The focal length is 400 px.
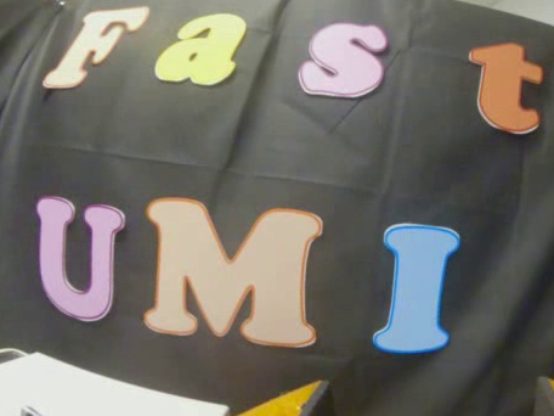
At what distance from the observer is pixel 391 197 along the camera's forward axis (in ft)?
2.62

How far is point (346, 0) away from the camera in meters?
0.89

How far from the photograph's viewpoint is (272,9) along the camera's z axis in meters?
0.89

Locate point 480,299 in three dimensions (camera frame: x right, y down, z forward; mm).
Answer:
(438, 236, 748)

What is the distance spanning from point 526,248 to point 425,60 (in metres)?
0.57

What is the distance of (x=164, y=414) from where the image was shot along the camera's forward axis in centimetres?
56.1

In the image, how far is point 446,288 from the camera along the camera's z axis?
76.3 centimetres

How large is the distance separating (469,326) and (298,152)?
1.902ft

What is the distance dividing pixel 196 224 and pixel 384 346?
1.630 ft

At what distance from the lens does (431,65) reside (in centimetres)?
82.8

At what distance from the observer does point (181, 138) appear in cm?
86.3

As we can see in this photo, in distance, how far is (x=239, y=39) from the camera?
0.88m

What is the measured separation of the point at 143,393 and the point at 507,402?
82.5cm

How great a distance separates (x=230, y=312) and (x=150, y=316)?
19.7 centimetres

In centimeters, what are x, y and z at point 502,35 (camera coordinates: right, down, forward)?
(54.4, -53.8, 80.8)

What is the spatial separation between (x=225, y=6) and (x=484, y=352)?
1154mm

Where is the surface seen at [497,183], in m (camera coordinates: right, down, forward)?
(0.491, -0.069, 0.769)

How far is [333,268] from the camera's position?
0.80m
